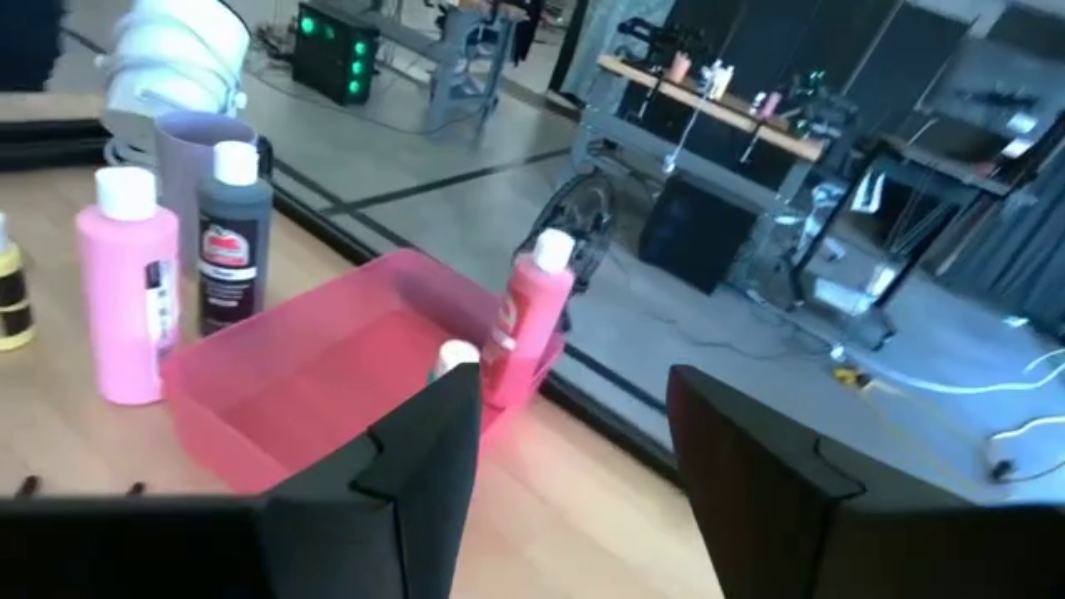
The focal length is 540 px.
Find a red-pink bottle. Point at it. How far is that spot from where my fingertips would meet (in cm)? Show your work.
Where the fingertips would meet: pixel (582, 387), depth ≈ 10.9 cm
Red-pink bottle: pixel (541, 280), depth ≈ 41.5 cm
Forward = object depth - fingertip depth = 41.5 - 10.9 = 30.6 cm
Right of the fingertips ≈ -0.1 cm
Down from the fingertips ≈ -3.0 cm
Distance = √(forward² + right² + down²) = √(30.6² + (-0.1)² + (-3.0)²) = 30.7 cm
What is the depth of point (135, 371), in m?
0.356
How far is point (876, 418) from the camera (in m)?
2.362
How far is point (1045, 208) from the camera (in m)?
3.811
